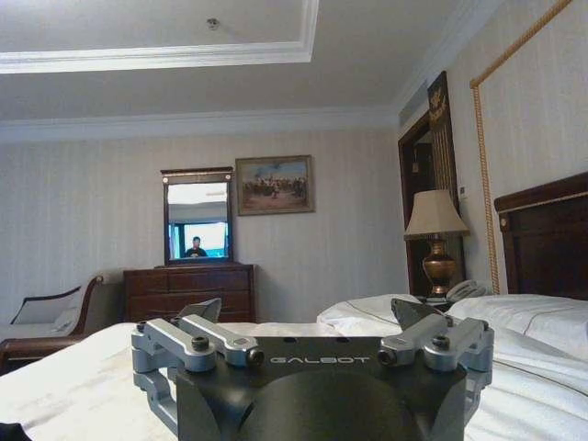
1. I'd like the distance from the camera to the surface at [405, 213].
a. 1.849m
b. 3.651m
b. 3.651m
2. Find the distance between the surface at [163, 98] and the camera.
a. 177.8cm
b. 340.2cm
b. 340.2cm
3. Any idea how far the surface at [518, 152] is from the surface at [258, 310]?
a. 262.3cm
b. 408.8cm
a. 262.3cm
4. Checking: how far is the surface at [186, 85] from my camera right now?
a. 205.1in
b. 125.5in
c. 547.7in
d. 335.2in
b. 125.5in
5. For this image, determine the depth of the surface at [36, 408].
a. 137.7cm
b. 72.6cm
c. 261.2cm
b. 72.6cm
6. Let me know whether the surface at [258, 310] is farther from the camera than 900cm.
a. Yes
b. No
b. No
